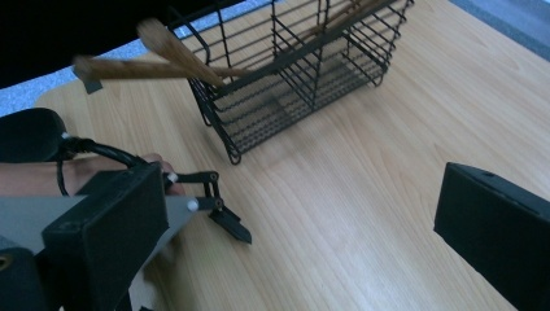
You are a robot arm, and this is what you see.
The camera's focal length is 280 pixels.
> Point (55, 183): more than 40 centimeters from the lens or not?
No.
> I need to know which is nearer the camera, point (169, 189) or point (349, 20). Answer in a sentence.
Point (169, 189) is the nearer one.
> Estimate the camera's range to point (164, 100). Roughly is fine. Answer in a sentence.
The depth is 36 centimeters.
